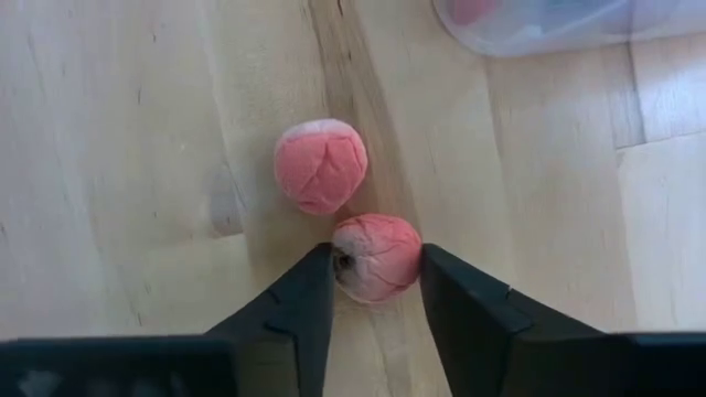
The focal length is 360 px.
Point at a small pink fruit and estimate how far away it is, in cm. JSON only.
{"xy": [375, 256], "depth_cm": 10.3}
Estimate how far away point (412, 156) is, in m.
0.12
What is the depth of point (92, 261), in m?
0.11
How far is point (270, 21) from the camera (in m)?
0.11
